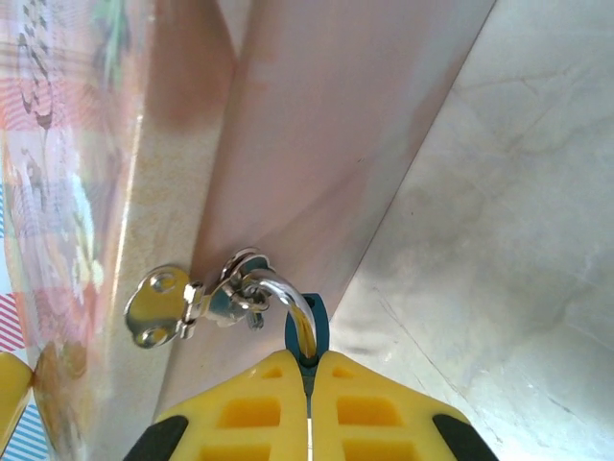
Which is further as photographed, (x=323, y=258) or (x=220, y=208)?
(x=323, y=258)

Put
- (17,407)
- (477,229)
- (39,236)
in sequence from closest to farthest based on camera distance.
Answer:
(477,229) → (39,236) → (17,407)

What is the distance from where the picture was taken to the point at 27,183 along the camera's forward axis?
0.457 feet

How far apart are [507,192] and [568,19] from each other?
42mm

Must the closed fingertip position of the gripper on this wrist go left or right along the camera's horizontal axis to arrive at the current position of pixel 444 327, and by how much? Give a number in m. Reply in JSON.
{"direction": "right", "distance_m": 0.042}

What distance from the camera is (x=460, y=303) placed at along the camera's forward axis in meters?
0.11

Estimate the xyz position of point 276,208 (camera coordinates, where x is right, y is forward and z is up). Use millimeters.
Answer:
(-6, 90, 5)

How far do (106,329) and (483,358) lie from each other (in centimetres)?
9.8

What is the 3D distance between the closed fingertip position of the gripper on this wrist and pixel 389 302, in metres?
0.05

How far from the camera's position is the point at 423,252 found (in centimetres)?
11.8

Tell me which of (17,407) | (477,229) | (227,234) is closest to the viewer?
(227,234)

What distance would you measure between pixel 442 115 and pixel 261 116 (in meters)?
0.06

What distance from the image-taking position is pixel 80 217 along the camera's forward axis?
0.09 metres

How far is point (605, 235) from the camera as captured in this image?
8.5cm

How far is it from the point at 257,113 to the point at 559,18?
0.08m

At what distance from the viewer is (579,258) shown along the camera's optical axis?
0.291 ft

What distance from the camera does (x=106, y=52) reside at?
6.5 cm

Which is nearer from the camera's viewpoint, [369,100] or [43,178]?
[369,100]

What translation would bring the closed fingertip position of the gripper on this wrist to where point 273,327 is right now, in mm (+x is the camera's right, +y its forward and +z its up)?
(-11, 32, 4)

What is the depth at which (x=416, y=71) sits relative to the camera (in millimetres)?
96

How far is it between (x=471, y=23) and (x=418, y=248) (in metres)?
0.06

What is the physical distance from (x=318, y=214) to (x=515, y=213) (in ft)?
0.17

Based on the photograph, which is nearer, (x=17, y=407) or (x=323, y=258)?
(x=323, y=258)

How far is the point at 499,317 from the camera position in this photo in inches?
4.05

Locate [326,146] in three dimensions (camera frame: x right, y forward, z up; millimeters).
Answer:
(6, 90, 20)

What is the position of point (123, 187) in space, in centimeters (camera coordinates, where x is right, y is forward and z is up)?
(-3.0, 6.4, 0.7)

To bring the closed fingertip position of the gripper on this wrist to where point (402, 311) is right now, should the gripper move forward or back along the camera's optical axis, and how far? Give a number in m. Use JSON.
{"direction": "forward", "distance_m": 0.032}
